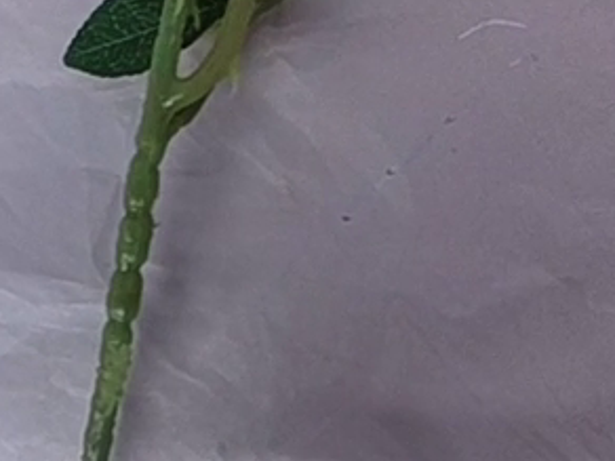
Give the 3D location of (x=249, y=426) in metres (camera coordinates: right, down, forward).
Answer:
(-0.010, 0.035, 0.126)

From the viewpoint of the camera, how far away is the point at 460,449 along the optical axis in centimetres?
12.1

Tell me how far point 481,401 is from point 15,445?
0.090 meters

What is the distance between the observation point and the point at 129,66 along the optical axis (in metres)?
0.123

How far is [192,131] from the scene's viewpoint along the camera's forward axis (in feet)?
0.421

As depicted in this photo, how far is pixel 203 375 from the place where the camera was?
0.127 m

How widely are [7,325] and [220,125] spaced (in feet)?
0.187

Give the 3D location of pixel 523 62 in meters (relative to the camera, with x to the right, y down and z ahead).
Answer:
(0.038, -0.030, 0.121)

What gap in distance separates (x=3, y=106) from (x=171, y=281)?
0.050 meters

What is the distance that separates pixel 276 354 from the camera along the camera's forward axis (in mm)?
125

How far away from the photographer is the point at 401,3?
124 millimetres

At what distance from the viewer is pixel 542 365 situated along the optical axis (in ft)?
0.391

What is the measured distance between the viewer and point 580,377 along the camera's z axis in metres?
0.118
